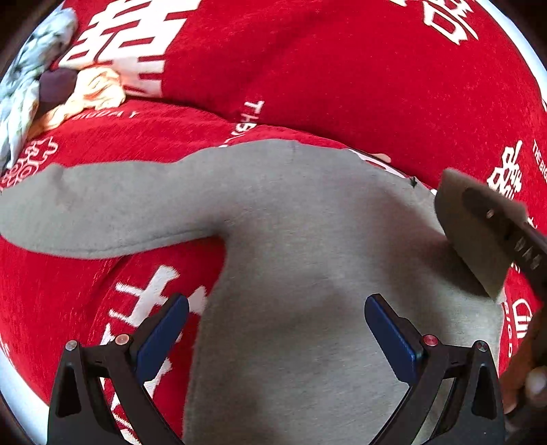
From where the picture was taken, the point at [121, 230] is about 15.0 cm away.
Measured from the camera, the point at [254, 125] is 35.0 cm away.
A straight line from the point at [173, 116] to the point at [254, 125] would be 15.0 cm long.
